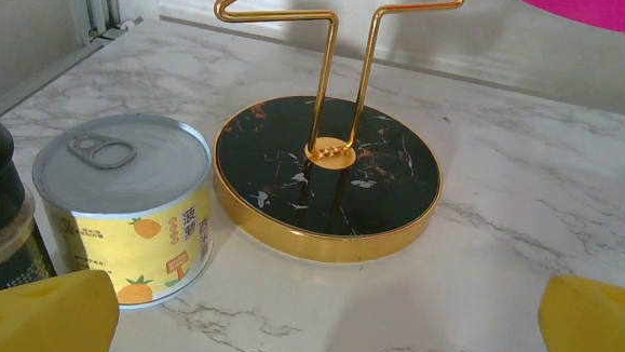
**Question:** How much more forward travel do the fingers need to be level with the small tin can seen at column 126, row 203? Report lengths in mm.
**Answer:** 73 mm

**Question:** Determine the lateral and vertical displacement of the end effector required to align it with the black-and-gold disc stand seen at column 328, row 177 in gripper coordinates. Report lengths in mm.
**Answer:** left 1 mm, down 67 mm

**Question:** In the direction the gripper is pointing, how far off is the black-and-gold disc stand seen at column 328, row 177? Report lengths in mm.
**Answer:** 161 mm

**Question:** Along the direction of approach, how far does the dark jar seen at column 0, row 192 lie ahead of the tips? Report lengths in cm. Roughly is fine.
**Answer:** 4 cm

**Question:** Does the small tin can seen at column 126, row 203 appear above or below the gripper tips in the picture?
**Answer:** above

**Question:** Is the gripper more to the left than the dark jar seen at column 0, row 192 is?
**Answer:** nope

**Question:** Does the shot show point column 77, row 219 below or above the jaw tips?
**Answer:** above

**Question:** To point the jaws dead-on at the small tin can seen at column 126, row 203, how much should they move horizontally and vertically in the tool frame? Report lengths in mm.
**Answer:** left 83 mm, down 27 mm

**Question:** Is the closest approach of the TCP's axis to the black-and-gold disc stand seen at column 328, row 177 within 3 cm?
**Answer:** nope

